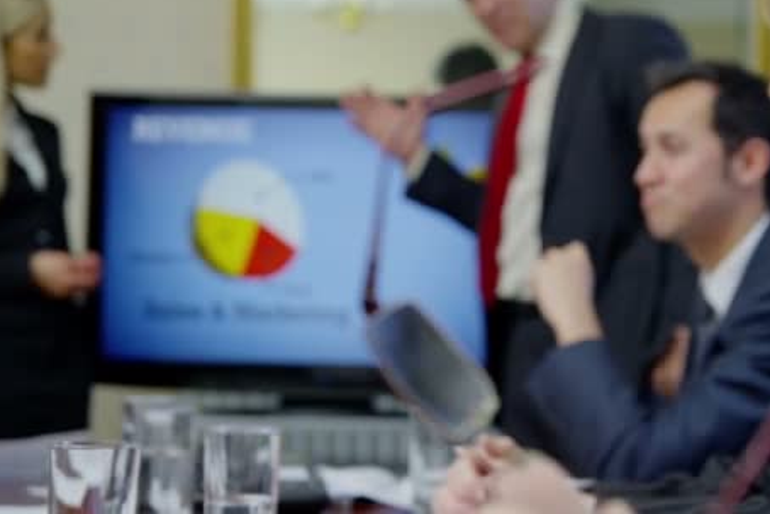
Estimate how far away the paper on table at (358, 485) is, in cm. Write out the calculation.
Endpoints: (317, 475), (413, 490)
Real span ≈ 13.2 cm
Apparent span = sqrt((413 - 317)^2 + (490 - 475)^2) = 97 px
Focal length ≈ 1700 px
Depth = focal length * real span / apparent span = 1700 * 13.2 / 97 = 231.3 cm
